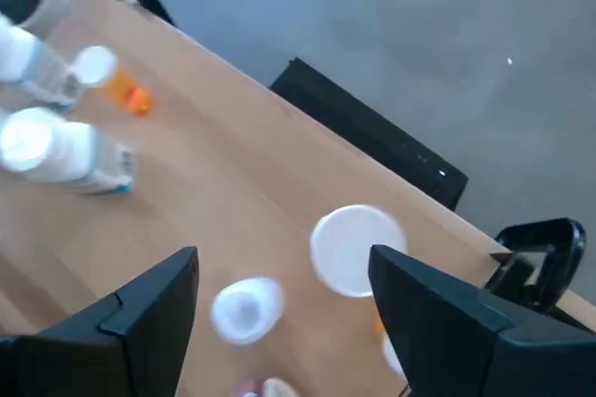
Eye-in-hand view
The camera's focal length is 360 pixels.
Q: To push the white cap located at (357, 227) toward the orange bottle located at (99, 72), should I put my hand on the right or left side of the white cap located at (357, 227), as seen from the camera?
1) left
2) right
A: 2
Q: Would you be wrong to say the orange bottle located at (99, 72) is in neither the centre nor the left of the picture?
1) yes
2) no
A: 1
